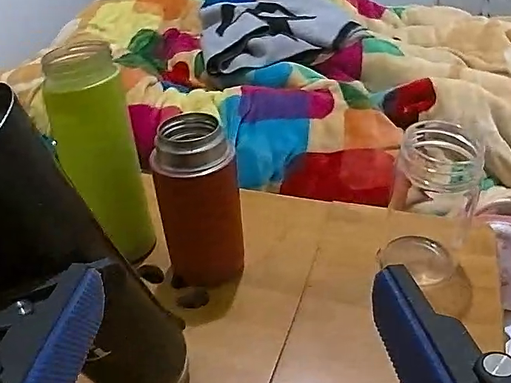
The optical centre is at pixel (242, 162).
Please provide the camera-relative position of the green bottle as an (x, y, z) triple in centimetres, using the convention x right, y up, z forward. [-10.6, 5.8, 30.2]
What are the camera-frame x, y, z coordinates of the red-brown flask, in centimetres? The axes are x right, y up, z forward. [-2.7, -0.3, 29.9]
